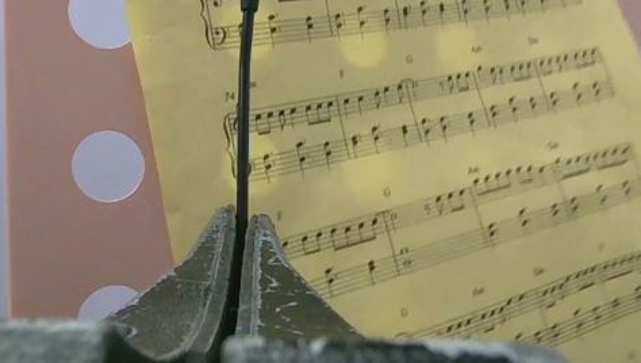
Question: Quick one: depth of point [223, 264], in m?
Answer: Point [223, 264] is at a depth of 0.105 m.

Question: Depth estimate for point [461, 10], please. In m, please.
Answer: The depth of point [461, 10] is 0.221 m.

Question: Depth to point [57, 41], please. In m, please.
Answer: Relative to the camera, point [57, 41] sits at a depth of 0.162 m.

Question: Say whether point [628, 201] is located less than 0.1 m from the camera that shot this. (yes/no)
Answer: No.

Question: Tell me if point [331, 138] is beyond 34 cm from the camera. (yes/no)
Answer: No.

